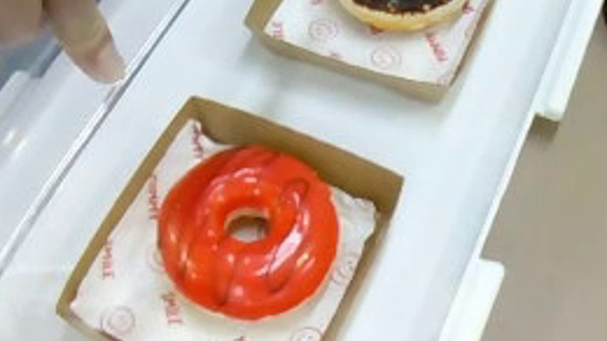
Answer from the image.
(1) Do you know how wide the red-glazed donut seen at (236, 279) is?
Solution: 8.9 centimetres
